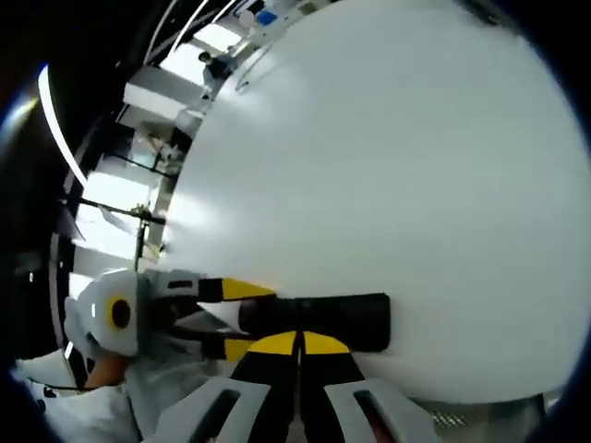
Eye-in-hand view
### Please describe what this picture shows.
A wide-angle view shows two grippers with yellow-tipped fingers beside a dark, elongated object on a white surface, with a bright room in the background.

### Estimate depth: pixel x=347, y=283. Report lengths in millimeters.
139

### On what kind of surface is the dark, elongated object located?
A plain white tabletop.

### how far away is the spot near x=319, y=317 from pixel x=355, y=173
Report lengths in millimeters.
119

### How do pixel x=302, y=115 and the spot near x=319, y=317 compare, which is closer to the camera?
spot near x=319, y=317

### how much further is pixel x=203, y=281 than pixel x=431, y=266 from the cam
Report lengths in millimeters.
46

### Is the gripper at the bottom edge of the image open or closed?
The gripper appears closed, as its fingertips are together.

